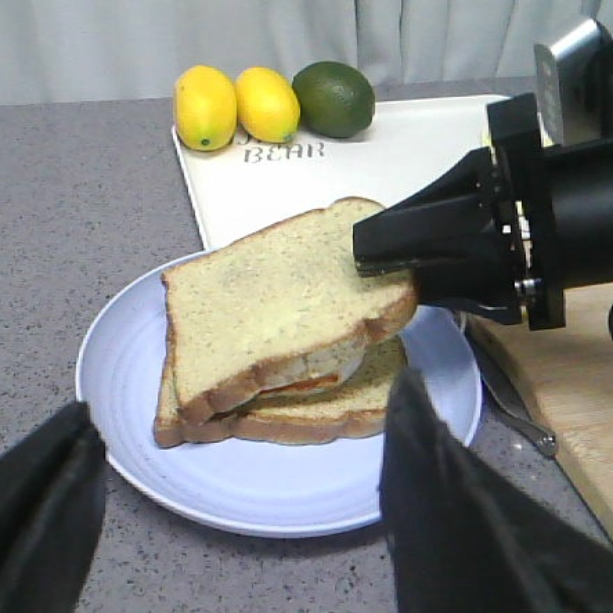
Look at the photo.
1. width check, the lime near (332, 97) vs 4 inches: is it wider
no
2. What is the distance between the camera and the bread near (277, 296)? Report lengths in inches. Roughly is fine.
14 inches
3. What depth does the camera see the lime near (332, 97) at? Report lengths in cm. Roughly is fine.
63 centimeters
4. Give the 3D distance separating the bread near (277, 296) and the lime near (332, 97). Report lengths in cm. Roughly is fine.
34 centimeters
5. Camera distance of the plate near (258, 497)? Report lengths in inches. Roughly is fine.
14 inches
